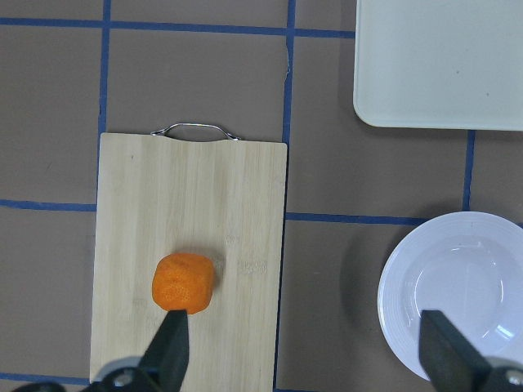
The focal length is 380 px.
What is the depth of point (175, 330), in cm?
13.1
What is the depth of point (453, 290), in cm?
49.3
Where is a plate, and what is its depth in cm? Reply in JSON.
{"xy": [456, 265], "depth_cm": 49.0}
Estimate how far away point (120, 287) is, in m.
0.496
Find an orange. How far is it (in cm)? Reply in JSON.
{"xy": [184, 275], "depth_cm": 43.0}
